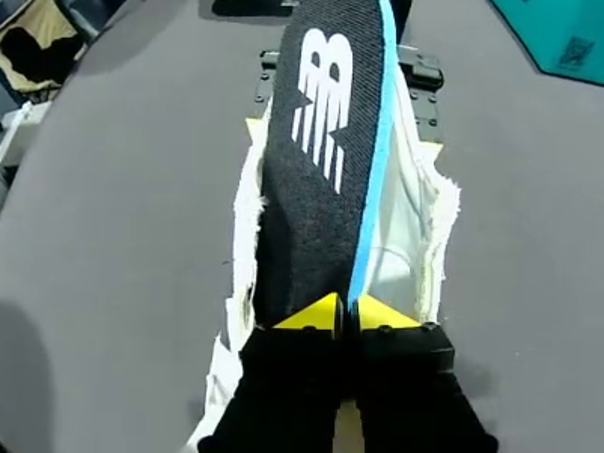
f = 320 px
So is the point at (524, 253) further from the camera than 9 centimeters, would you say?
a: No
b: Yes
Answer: b: Yes
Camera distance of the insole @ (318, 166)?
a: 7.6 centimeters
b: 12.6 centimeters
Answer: b: 12.6 centimeters
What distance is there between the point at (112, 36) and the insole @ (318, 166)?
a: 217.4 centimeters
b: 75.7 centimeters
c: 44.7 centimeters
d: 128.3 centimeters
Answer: c: 44.7 centimeters
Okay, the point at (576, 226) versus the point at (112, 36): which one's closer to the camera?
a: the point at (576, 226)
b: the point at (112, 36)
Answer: a: the point at (576, 226)
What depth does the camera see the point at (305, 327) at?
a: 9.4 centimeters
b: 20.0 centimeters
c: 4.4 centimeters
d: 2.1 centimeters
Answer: a: 9.4 centimeters
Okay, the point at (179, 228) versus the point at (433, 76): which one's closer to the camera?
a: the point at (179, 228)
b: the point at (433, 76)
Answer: b: the point at (433, 76)
